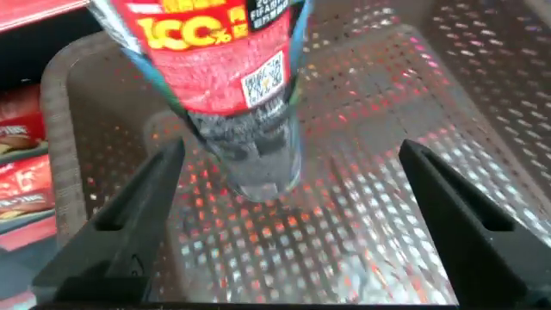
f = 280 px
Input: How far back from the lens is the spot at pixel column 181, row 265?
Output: 22.5 cm
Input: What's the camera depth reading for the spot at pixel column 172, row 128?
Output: 26.7 cm
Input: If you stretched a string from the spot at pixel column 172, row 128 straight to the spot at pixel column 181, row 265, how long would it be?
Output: 12.3 cm
